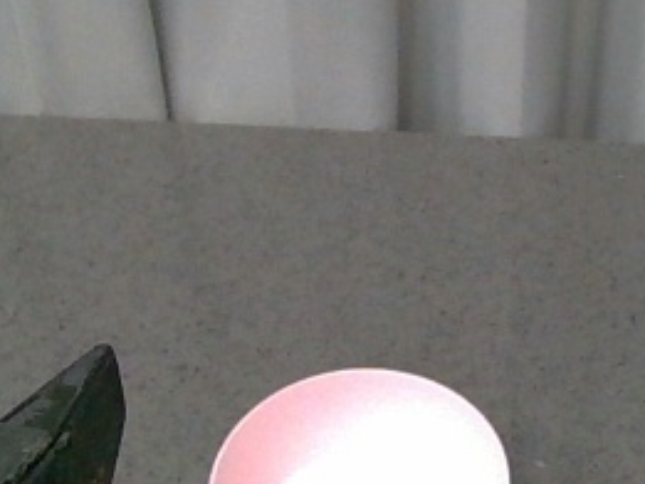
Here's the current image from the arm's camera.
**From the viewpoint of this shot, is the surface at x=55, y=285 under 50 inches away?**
Yes.

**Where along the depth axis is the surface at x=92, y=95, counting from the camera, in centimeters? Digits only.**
75.8

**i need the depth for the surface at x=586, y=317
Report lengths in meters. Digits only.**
0.544

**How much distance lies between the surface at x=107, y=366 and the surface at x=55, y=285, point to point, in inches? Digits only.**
20.6

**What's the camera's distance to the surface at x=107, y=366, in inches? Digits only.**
3.9

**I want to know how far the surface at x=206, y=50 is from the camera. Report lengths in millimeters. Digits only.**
727

